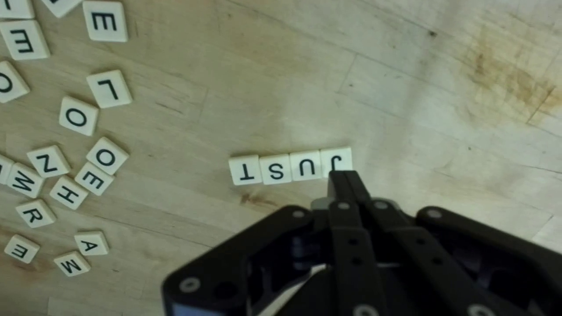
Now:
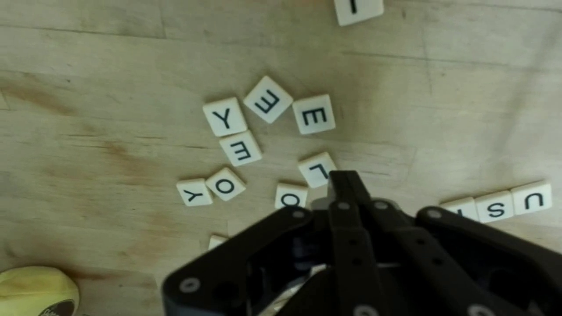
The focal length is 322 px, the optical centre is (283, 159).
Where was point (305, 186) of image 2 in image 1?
[95, 105]
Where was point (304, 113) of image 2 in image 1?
[94, 15]
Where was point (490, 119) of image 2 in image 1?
[270, 74]
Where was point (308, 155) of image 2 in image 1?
[100, 69]
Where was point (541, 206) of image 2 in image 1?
[314, 174]
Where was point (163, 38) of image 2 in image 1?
out of view
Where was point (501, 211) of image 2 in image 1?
[281, 174]
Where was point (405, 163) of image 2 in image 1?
[197, 104]
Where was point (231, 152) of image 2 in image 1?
[11, 41]
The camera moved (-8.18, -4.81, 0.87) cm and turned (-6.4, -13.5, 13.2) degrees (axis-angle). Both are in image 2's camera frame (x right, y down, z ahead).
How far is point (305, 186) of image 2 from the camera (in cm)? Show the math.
In image 1: (95, 105)
Lens distortion: small
With the camera's turn undone = (95, 105) rotated by (6.4, 13.5, -13.2) degrees = (173, 108)
Shift in x = 173 - 305 = -132 px
Pixels from centre = 173 - 283 = -110 px
Depth = (focal length * move right - pixels from centre * move ahead) / shift = (322 * (-8.18) - (-110) * 0.87) / (-132) = (-2633.96 - (-95.7)) / (-132) = -2538.26 / (-132) = 19.2 cm
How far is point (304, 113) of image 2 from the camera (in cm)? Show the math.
In image 1: (94, 15)
Lens distortion: small
With the camera's turn undone = (94, 15) rotated by (6.4, 13.5, -13.2) degrees = (150, 26)
Shift in x = 150 - 304 = -154 px
Pixels from centre = 150 - 283 = -133 px
Depth = (focal length * move right - pixels from centre * move ahead) / shift = (322 * (-8.18) - (-133) * 0.87) / (-154) = (-2633.96 - (-115.71)) / (-154) = -2518.25 / (-154) = 16.4 cm
